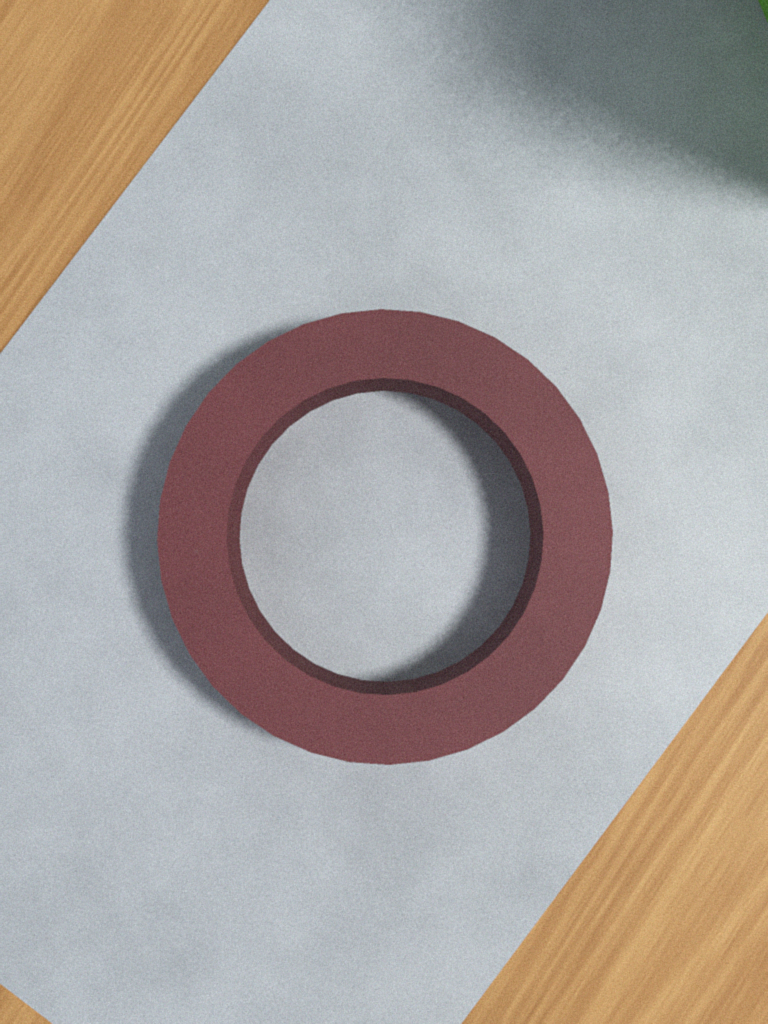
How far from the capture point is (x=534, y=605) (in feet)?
0.863

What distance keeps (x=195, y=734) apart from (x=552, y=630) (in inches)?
3.82

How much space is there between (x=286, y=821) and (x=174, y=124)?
18.6cm

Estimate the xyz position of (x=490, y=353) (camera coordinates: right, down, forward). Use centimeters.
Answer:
(2.6, -3.8, 26.4)

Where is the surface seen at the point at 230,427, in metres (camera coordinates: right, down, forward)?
(-0.037, -0.020, 0.264)

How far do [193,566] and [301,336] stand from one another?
61 millimetres

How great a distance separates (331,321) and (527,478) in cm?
6.1

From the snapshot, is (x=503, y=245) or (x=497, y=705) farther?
(x=503, y=245)

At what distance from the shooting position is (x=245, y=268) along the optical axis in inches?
11.38

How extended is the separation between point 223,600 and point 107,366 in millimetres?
73

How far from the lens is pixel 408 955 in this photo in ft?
0.936

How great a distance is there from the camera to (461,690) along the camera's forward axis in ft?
0.862

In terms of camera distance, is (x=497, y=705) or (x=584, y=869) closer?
(x=497, y=705)

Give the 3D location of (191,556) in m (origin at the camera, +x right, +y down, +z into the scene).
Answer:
(-0.046, 0.011, 0.263)

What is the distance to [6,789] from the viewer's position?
0.939ft

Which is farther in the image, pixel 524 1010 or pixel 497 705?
pixel 524 1010

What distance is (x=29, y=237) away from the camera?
11.45 inches

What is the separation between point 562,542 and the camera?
0.864ft

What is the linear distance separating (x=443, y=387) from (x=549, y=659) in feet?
0.229

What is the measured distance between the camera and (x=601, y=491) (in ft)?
0.865

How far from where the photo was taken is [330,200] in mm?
289
